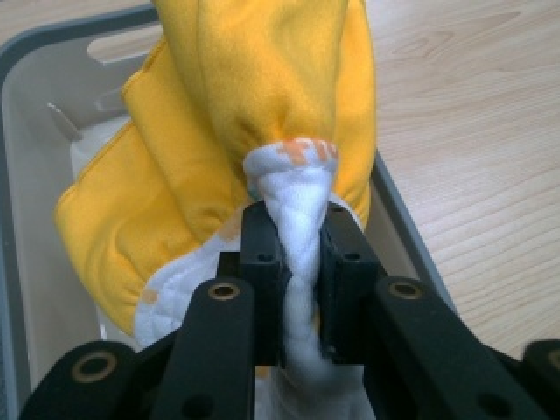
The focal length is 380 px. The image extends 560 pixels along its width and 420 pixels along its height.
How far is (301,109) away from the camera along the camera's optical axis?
91 mm

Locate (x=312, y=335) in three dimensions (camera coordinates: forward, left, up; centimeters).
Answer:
(8.5, -0.7, -2.8)

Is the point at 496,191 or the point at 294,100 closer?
the point at 294,100

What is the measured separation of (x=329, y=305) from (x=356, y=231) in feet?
0.06

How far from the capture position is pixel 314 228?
0.298ft

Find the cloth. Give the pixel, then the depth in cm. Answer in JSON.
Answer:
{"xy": [251, 105], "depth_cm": 8.7}

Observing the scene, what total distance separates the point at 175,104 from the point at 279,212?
0.08 m

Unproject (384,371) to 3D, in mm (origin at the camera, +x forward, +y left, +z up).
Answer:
(72, -19, -30)

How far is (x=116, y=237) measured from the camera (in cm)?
16.1

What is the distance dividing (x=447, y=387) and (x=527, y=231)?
28.4 centimetres

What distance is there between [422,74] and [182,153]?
267mm

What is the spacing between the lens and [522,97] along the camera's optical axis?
0.33 metres

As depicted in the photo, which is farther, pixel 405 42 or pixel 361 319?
pixel 405 42

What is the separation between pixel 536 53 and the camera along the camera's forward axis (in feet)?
1.15

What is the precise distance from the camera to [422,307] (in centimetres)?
6.9

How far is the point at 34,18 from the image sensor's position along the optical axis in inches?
13.45

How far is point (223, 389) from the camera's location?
50 millimetres

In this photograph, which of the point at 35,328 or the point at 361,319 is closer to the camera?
the point at 361,319
